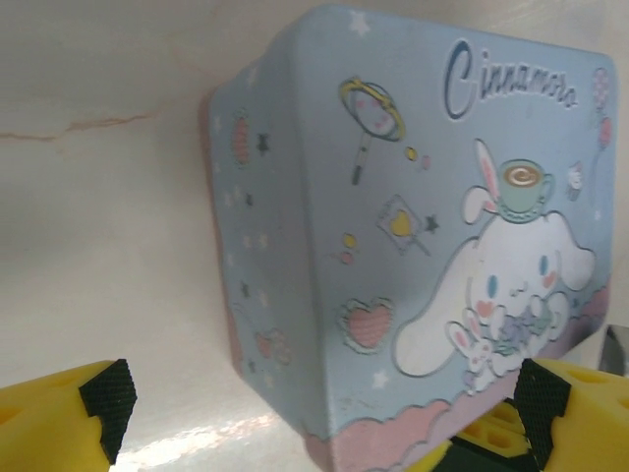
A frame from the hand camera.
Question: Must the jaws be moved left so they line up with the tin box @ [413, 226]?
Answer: no

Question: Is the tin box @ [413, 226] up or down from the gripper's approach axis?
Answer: up

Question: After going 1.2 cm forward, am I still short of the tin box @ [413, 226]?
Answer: yes

